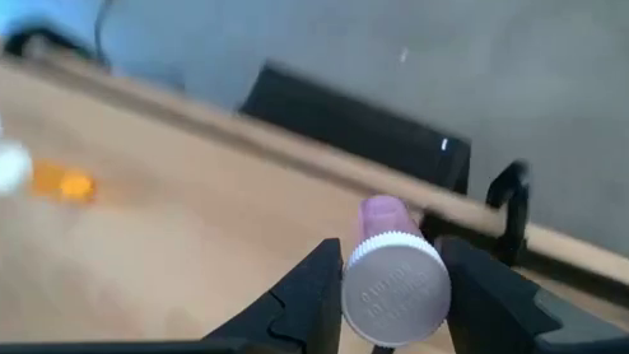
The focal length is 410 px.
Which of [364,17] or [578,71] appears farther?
[364,17]

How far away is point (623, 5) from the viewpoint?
1237 mm

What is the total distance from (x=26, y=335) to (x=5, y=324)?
0.018m

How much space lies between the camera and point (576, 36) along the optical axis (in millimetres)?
1241

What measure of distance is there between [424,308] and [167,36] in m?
1.624

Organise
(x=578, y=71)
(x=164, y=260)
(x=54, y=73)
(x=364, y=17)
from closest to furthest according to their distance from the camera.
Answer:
(x=164, y=260) < (x=54, y=73) < (x=578, y=71) < (x=364, y=17)

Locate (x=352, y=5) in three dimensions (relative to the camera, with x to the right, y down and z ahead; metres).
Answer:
(0.132, -0.588, 1.415)

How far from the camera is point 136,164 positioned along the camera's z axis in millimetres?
307

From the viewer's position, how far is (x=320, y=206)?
274 millimetres

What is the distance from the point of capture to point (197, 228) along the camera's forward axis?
0.940 feet

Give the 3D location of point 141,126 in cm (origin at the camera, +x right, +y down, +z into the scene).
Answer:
(-12.4, -3.6, 31.3)

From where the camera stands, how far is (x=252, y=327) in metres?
0.062

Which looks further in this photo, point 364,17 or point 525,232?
point 364,17

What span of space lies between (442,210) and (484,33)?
1.132 metres

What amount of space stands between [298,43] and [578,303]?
1.246 meters

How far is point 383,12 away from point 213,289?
1.315 m

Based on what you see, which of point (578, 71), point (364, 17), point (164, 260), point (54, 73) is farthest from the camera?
point (364, 17)

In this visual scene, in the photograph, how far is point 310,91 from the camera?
0.805m

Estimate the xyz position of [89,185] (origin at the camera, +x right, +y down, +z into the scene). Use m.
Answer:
(-0.156, 0.006, 0.302)

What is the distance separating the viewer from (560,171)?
3.784 ft

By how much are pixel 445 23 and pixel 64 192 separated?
1.309 m

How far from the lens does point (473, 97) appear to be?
125.8cm

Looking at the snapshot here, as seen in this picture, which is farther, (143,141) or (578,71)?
(578,71)
